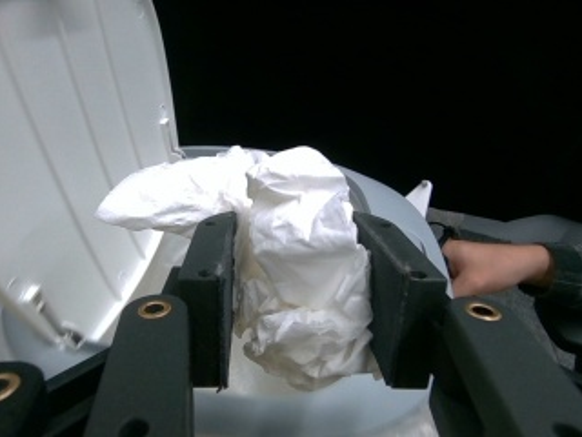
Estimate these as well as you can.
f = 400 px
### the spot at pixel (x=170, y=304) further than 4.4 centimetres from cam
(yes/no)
yes

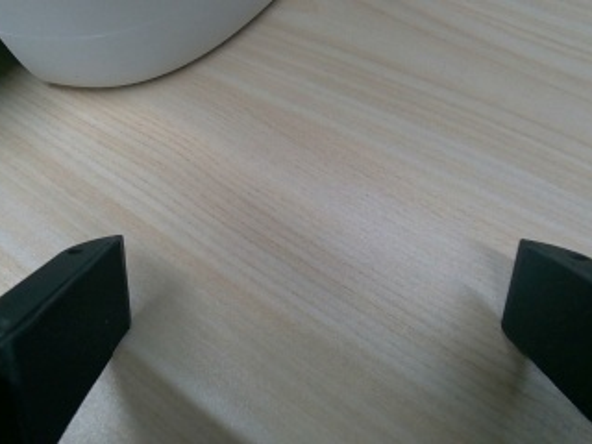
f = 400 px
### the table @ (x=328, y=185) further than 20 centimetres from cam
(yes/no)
no

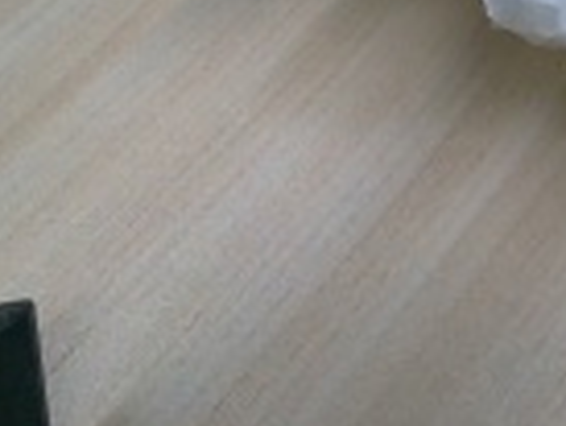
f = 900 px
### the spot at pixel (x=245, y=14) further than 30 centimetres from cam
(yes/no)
no

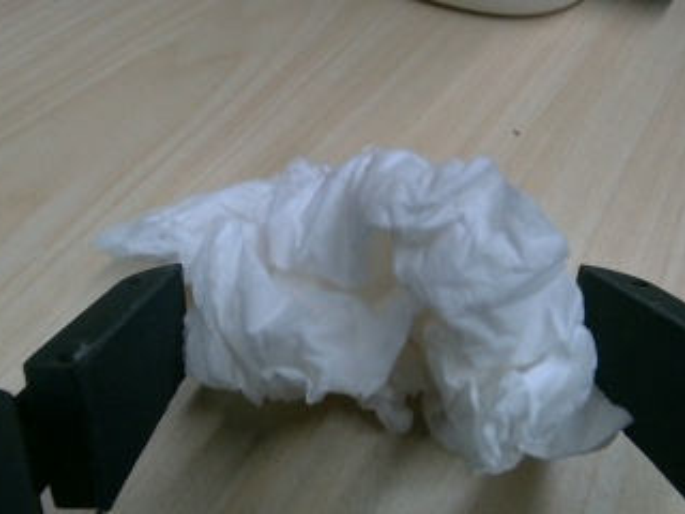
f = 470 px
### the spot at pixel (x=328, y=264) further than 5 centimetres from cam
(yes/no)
yes

